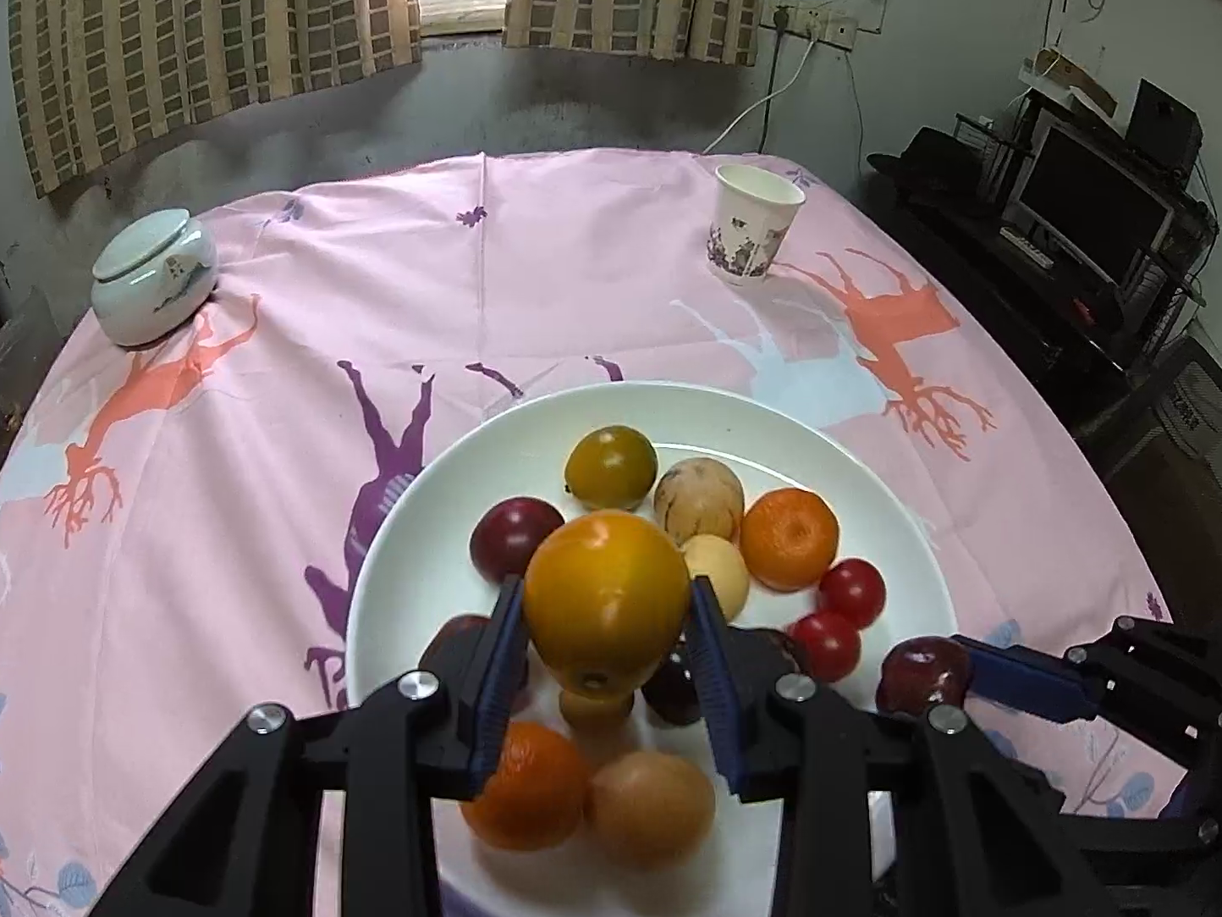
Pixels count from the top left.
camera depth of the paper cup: 13 in.
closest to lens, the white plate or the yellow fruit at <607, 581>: The yellow fruit.
